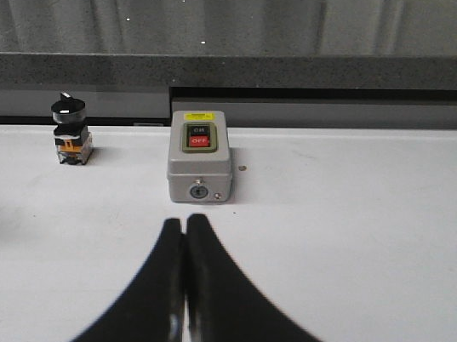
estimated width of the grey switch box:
5.7 cm
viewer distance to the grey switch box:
37.6 cm
